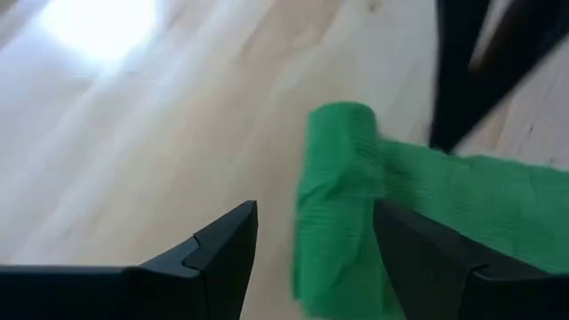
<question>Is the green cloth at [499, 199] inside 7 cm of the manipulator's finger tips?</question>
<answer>no</answer>
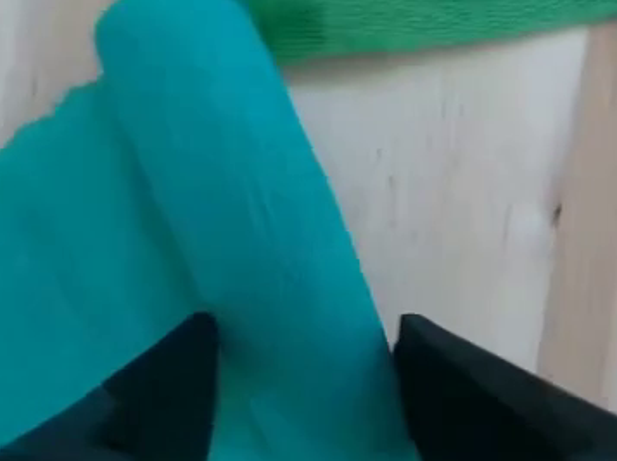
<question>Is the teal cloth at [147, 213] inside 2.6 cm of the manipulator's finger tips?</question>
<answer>no</answer>
